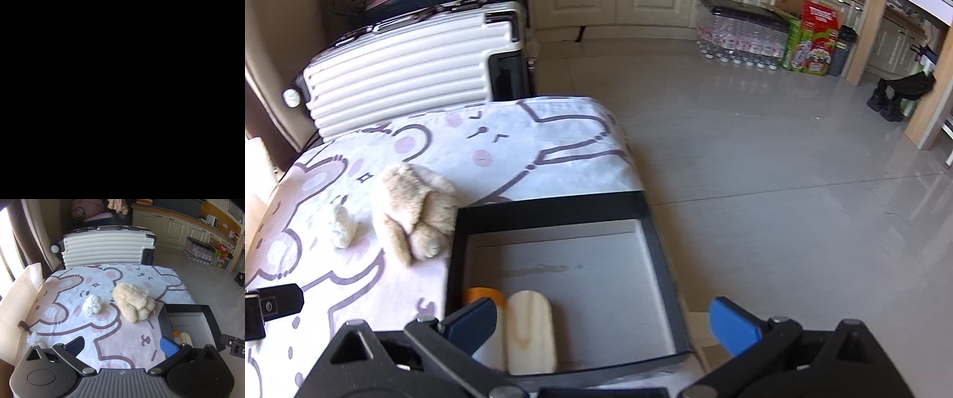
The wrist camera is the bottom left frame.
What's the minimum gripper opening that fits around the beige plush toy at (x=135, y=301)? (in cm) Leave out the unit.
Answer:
11.4
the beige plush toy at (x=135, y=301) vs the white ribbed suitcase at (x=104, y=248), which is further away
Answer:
white ribbed suitcase
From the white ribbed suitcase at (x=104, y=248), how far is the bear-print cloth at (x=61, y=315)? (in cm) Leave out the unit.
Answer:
37.3
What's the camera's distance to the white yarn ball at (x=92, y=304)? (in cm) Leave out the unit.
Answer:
35.8
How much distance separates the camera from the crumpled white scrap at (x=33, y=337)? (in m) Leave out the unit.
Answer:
0.273
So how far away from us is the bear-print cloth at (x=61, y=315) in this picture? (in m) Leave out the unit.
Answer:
0.378
